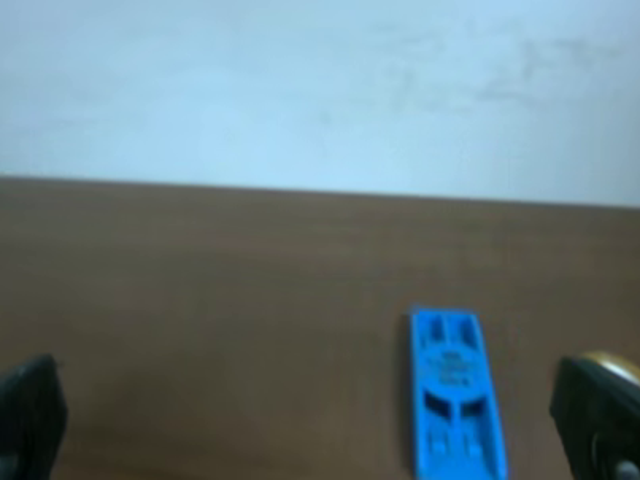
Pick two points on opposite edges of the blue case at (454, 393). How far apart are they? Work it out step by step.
Physical size ~ 5.3 cm
Edge pixels: (414, 395), (493, 392)
Apparent size = sqrt((493 - 414)**2 + (395 - 392)**2) = 79 px
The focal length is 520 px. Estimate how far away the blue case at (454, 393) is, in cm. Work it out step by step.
Depth = focal length * physical size / apparent size = 520 * 5.3 / 79 = 34.9 cm
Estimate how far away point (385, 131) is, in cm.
62.0
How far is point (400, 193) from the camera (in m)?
0.656
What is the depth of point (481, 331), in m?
0.432
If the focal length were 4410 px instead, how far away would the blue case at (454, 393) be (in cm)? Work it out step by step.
Depth = focal length * physical size / apparent size = 4410 * 5.3 / 79 = 295.9 cm
